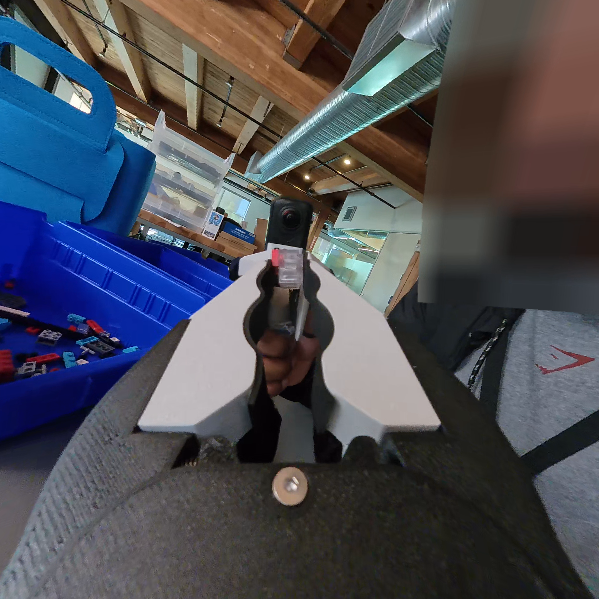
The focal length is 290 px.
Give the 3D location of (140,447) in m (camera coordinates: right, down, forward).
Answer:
(-0.033, 0.031, 0.059)

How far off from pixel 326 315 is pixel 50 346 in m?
0.328

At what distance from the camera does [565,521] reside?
0.758 ft

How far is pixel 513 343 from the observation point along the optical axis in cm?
32.2

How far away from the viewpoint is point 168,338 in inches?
3.39

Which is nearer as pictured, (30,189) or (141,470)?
(141,470)

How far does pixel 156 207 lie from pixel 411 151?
3.900 metres

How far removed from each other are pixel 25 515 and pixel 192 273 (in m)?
0.470

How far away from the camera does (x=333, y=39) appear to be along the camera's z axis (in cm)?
237.9

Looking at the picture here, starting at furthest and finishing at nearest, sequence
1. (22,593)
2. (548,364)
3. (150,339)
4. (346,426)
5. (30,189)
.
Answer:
(30,189) > (150,339) > (548,364) > (346,426) > (22,593)

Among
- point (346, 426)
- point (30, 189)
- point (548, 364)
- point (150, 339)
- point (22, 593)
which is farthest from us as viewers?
point (30, 189)

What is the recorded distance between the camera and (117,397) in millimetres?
69

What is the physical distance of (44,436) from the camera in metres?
0.199

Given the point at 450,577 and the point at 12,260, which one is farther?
the point at 12,260

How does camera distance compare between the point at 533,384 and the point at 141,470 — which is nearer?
the point at 141,470

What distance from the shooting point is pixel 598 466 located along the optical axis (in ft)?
0.749

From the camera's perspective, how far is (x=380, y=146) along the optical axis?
3.978 metres

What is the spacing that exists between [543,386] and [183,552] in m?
0.345

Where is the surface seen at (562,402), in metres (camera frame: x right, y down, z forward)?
(0.231, 0.091, 0.265)

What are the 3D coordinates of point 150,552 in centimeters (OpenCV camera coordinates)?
(-2.2, 3.8, 4.3)

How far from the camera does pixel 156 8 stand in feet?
9.186

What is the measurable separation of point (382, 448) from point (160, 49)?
6.698 metres

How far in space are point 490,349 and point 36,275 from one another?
22.78 inches
